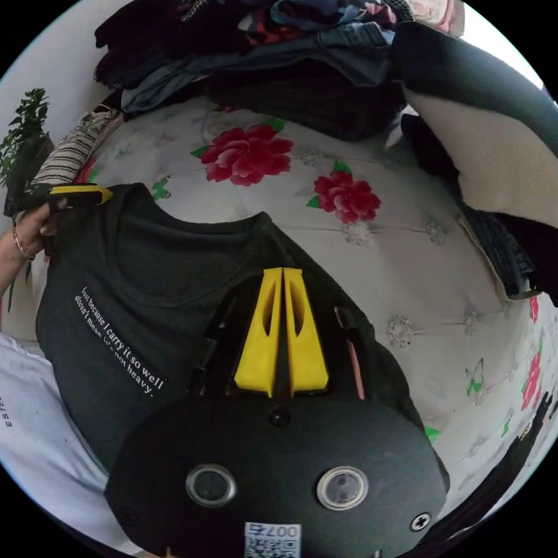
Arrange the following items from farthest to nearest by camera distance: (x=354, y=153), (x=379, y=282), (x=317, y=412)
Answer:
1. (x=354, y=153)
2. (x=379, y=282)
3. (x=317, y=412)

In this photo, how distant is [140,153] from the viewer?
330 mm

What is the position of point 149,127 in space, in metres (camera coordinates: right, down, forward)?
(-0.398, -0.468, 0.361)

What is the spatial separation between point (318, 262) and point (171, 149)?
41.6 centimetres

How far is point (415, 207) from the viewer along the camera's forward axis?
24.9 cm

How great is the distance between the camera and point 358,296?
0.224 m

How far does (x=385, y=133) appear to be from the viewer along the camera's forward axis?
0.292m

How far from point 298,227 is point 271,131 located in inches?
9.36

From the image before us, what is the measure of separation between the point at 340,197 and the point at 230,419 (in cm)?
29.2

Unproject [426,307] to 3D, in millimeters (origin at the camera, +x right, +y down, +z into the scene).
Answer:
(209, 42, 214)

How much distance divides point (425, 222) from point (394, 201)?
64 mm

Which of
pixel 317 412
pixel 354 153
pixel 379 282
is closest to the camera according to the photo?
pixel 317 412

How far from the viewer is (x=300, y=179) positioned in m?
0.270

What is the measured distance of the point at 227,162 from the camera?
0.291 meters

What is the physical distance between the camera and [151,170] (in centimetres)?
30.8

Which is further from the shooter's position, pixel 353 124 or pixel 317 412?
pixel 353 124

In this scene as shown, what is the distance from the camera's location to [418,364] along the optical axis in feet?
0.646

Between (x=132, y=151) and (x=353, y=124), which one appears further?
(x=132, y=151)

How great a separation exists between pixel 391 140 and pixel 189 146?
0.444 meters

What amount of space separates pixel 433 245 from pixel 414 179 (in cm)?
13.3

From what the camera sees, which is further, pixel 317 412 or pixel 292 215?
pixel 292 215

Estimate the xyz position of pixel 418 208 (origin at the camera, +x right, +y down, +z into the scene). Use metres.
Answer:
(0.239, -0.116, 0.248)

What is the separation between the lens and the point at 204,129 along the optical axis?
325mm
